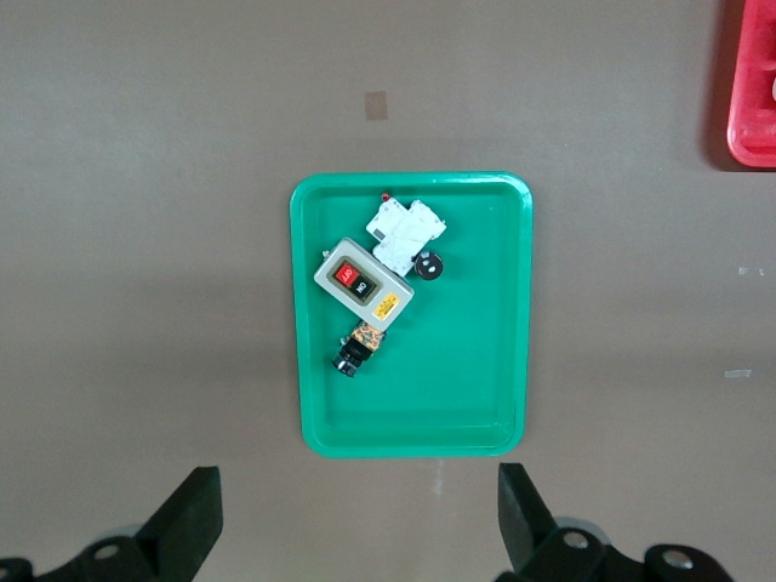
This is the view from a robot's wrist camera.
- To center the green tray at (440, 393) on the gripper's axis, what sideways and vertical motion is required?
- right by 2.7 inches, down by 3.7 inches
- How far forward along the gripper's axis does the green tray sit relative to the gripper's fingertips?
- 16.1 inches
